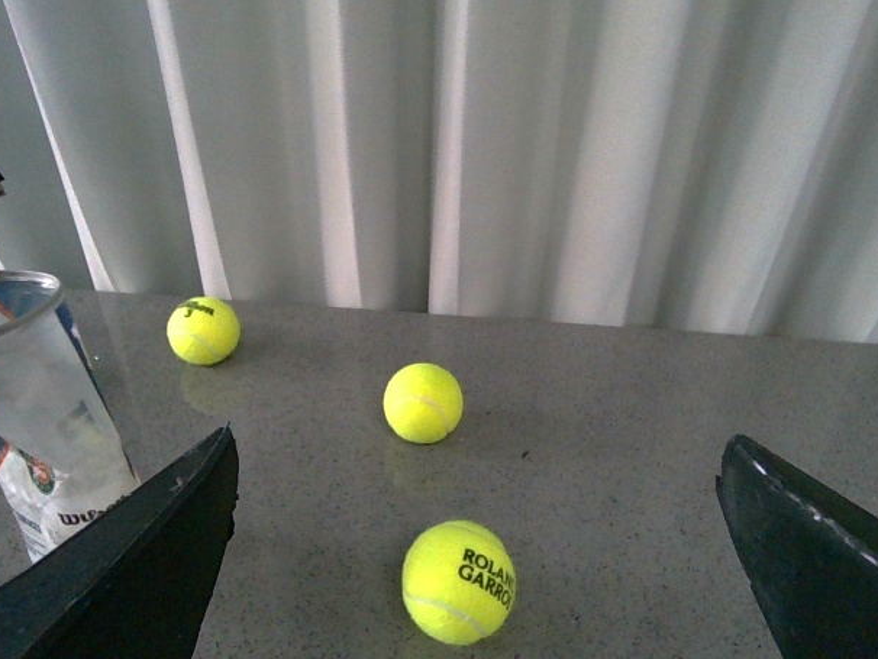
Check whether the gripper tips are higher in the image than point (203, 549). Yes
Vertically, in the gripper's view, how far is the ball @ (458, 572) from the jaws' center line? 8.1 inches down
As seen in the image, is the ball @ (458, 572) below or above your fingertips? Below
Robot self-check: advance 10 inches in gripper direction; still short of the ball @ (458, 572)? No
